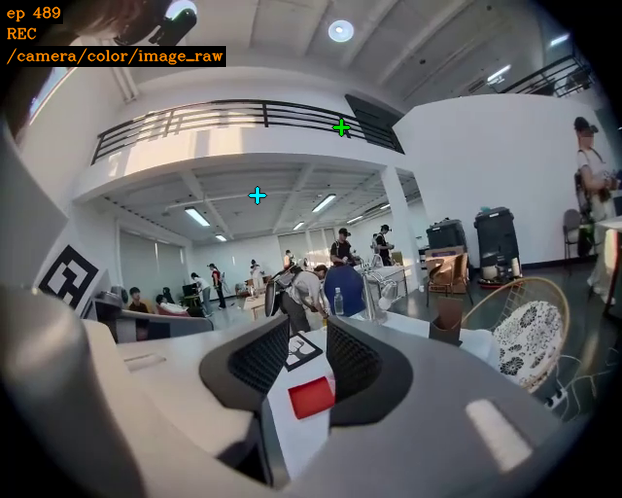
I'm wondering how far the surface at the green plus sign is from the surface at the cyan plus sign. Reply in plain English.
2.25 meters
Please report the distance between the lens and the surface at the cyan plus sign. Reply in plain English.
Maybe 3.12 meters.
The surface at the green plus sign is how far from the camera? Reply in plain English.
About 2.30 meters from the camera.
